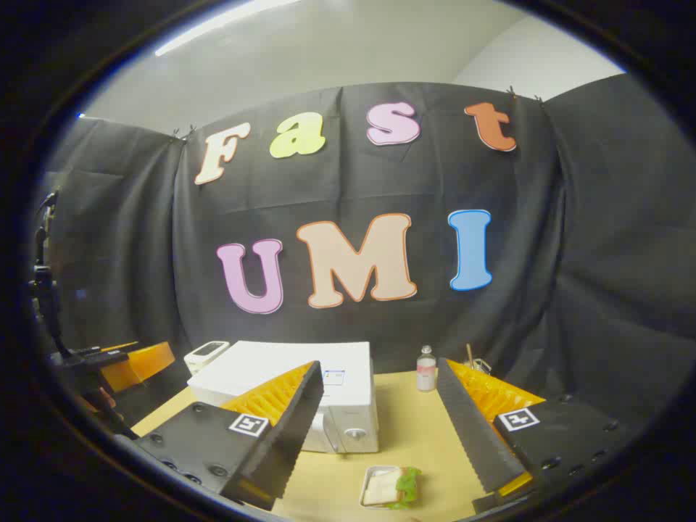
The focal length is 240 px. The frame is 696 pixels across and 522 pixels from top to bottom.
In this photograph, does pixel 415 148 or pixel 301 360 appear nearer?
pixel 301 360

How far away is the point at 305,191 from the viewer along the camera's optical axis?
0.730m

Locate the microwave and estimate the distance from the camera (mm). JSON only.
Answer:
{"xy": [347, 377], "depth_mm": 436}

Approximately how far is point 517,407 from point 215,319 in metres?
1.018

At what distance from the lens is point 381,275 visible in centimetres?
72.2

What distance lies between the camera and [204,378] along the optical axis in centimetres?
41.0

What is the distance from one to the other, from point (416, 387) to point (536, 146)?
1178 millimetres

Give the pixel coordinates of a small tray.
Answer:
(367,501)

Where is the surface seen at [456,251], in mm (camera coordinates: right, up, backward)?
(349, 38, -689)

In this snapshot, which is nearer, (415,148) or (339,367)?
(339,367)

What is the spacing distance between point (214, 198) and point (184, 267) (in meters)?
0.359

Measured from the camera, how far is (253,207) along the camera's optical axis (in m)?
0.756

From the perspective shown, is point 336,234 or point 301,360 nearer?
point 301,360

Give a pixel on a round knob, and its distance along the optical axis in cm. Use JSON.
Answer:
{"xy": [354, 433], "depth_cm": 34.0}

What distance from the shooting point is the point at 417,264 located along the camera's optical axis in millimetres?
708

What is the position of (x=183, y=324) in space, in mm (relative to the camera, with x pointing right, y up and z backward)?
(-799, -326, -848)

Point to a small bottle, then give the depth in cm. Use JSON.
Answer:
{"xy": [425, 368], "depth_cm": 60.4}

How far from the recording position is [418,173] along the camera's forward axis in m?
0.682

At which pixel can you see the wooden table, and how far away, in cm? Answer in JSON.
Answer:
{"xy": [413, 428], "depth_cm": 45.0}

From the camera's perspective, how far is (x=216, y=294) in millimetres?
816

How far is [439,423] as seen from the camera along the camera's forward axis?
442 mm

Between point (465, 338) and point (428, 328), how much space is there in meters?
0.152
